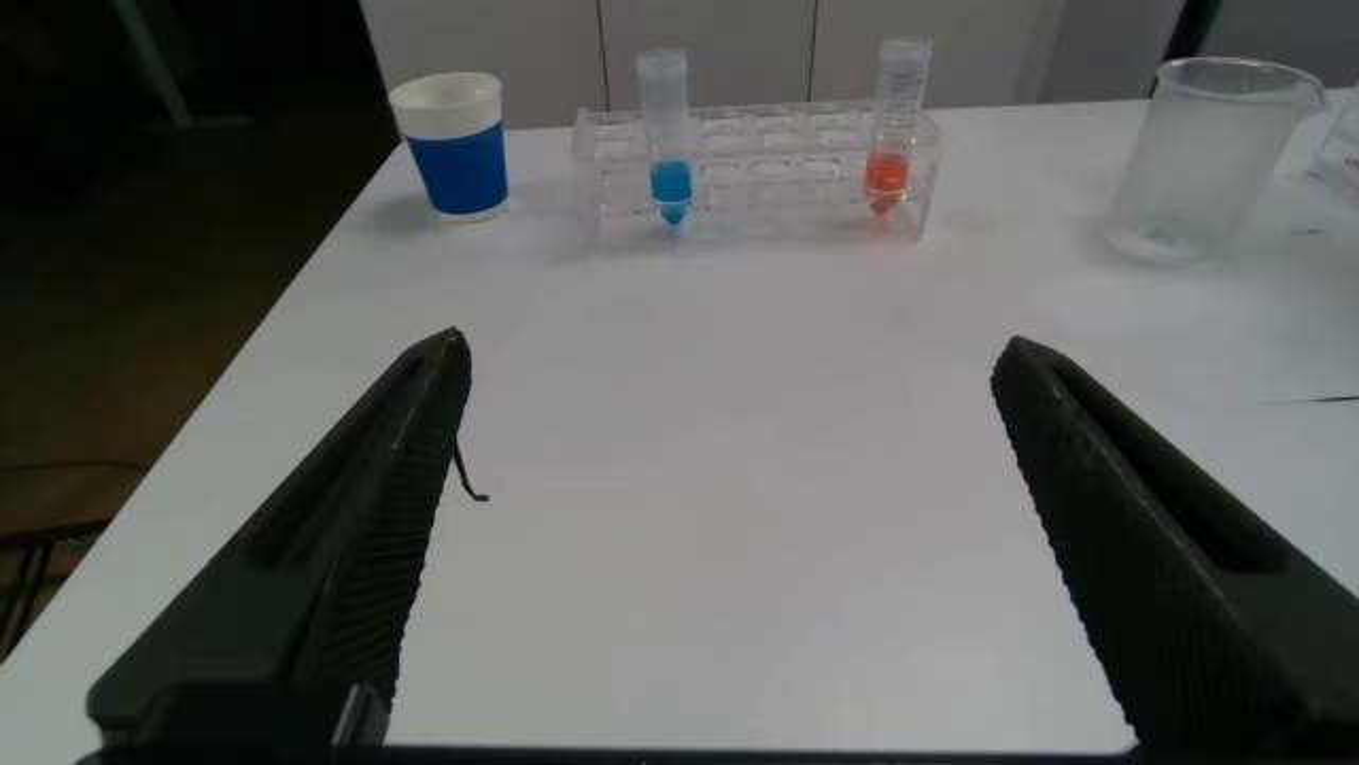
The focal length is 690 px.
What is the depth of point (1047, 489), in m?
0.100
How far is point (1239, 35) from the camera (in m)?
1.411
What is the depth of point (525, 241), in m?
0.496
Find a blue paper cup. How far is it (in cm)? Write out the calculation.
Location: (446, 105)
Edge pixels: (443, 75), (454, 222)
Apparent span = √((454 − 443)² + (222 − 75)²) = 147 px
Real span ≈ 10.6 cm
Depth = focal length × real span / apparent span = 690 × 10.6 / 147 = 49.8 cm
